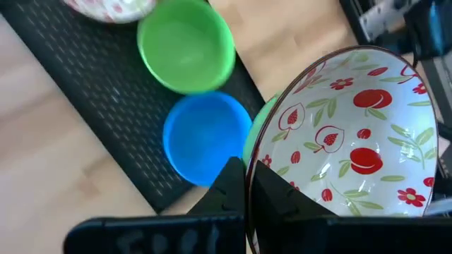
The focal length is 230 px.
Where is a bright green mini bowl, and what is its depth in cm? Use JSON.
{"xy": [186, 41], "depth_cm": 32.6}
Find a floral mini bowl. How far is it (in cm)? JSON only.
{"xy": [347, 140], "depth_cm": 14.9}
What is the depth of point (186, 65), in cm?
32.8
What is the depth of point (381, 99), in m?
0.137
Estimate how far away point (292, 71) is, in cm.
41.8
